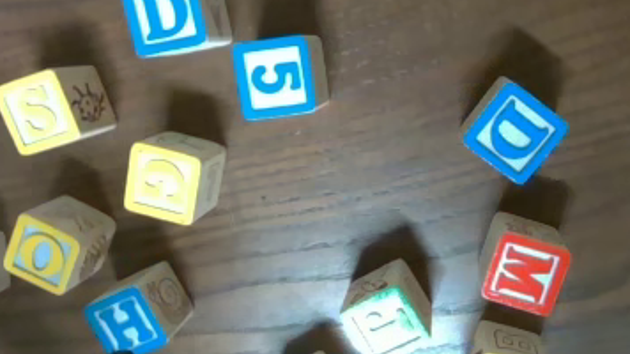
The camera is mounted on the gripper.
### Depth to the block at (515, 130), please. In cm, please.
around 22.2 centimetres

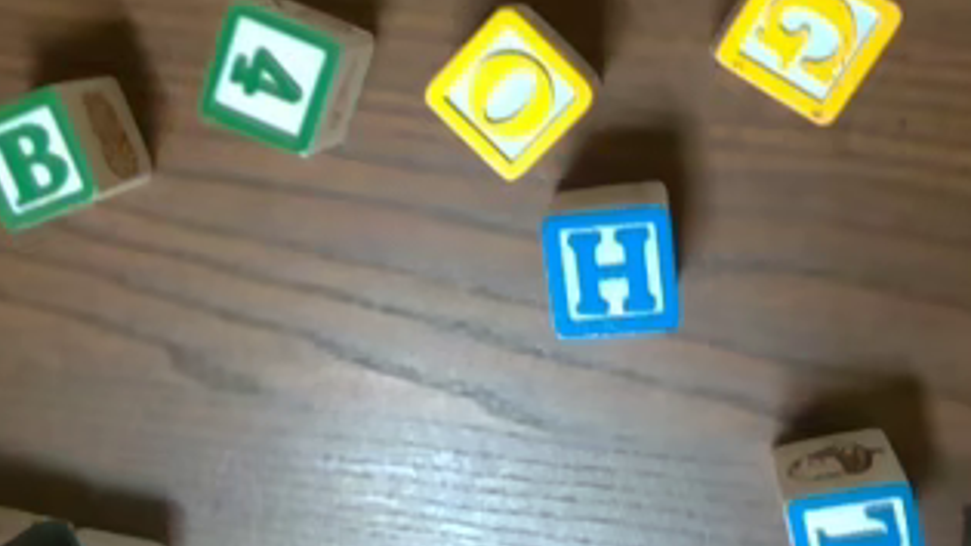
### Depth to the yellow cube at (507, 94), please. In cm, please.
around 23.1 centimetres

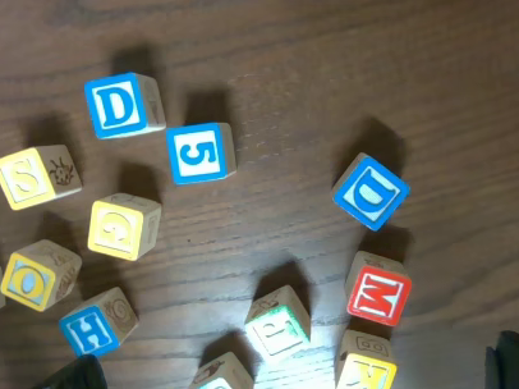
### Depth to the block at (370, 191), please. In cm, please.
around 22.1 centimetres

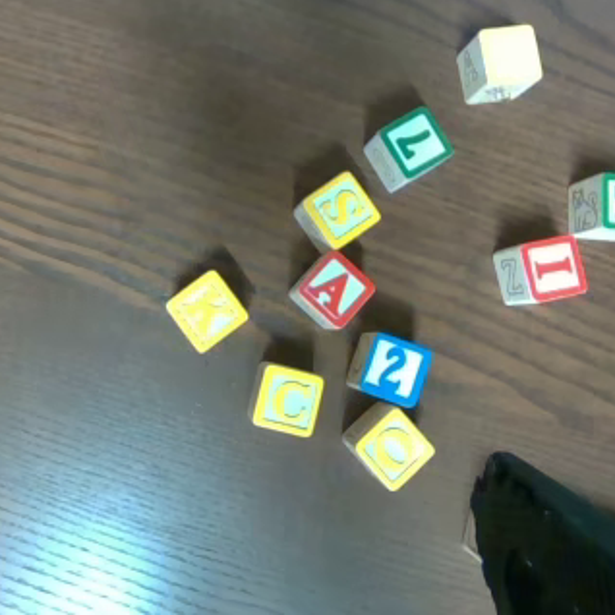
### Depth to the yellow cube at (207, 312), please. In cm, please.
around 30.5 centimetres

